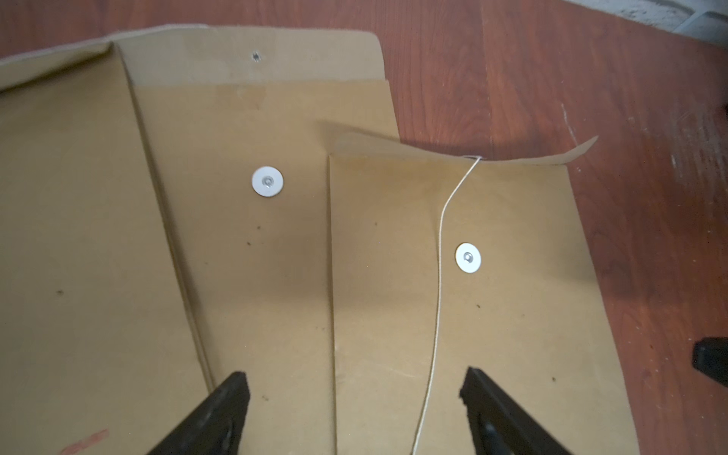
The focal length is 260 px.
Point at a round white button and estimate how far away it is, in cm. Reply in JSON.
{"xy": [266, 177], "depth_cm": 20.8}
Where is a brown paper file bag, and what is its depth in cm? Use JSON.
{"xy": [524, 326], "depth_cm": 21.5}
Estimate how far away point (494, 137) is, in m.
0.26
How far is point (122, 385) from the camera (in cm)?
16.2
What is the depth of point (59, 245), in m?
0.17
